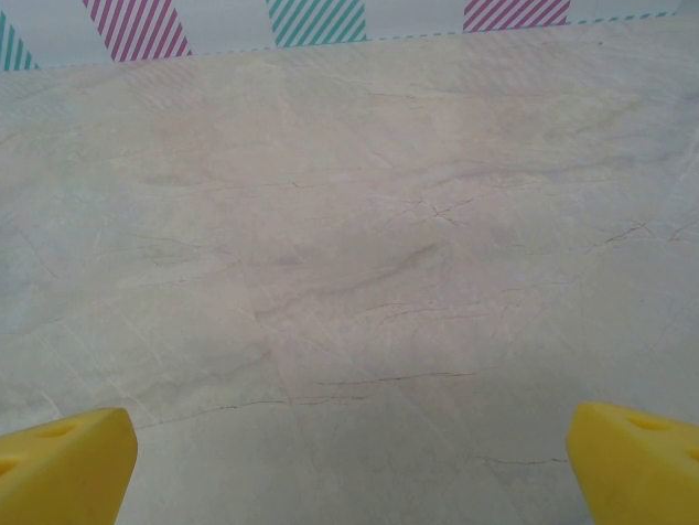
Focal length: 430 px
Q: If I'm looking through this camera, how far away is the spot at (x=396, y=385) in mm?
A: 174 mm.
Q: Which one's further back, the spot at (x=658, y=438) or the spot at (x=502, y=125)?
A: The spot at (x=502, y=125).
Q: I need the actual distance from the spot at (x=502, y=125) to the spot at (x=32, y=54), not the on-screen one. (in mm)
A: 475 mm.
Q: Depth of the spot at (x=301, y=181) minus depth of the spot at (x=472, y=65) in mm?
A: -70 mm.
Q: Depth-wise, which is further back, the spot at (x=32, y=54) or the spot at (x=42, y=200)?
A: The spot at (x=32, y=54).
